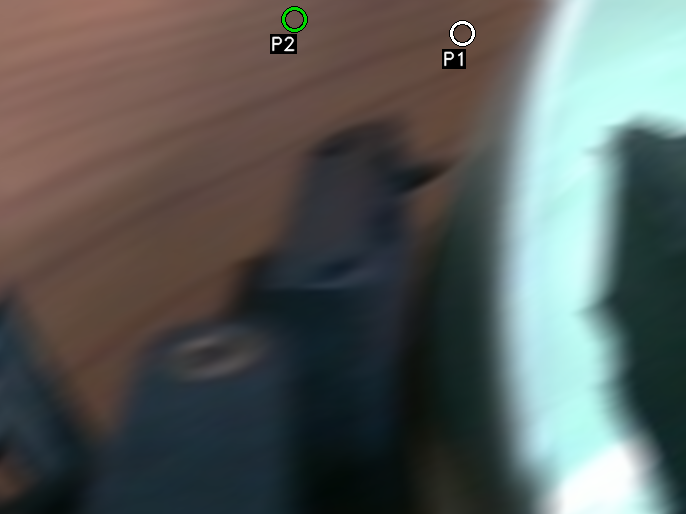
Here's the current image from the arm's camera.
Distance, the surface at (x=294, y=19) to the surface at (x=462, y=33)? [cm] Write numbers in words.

Three centimetres

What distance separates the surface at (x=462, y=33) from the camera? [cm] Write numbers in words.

Fifteen centimetres

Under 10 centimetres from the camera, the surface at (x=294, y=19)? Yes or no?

No

